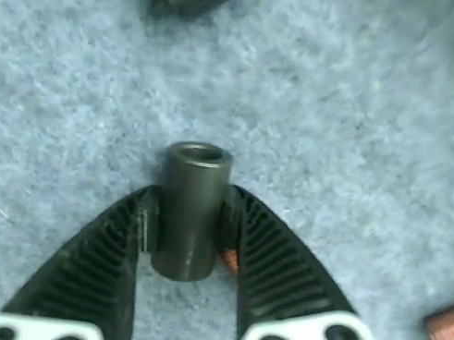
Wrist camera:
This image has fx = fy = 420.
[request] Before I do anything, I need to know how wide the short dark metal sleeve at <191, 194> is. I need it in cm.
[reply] 1.6 centimeters
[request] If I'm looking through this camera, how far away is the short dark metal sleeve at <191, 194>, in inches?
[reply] 4.1 inches
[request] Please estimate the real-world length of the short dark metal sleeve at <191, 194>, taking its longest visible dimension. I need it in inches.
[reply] 1.5 inches
